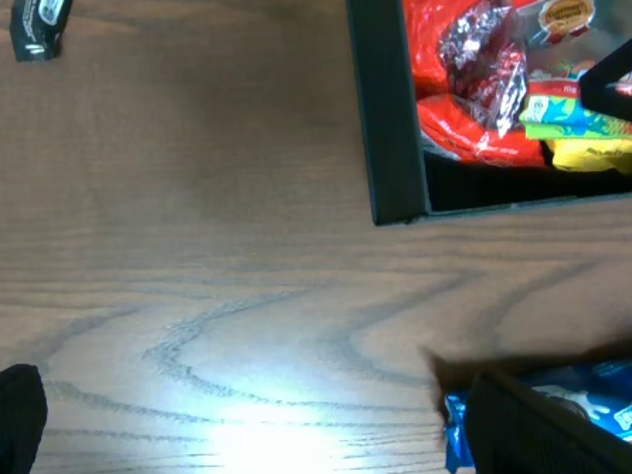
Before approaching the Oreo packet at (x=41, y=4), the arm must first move one hundred twenty-eight millimetres to the left and seventy-three millimetres up.
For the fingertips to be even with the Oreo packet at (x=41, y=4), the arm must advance two hundred forty-one millimetres.
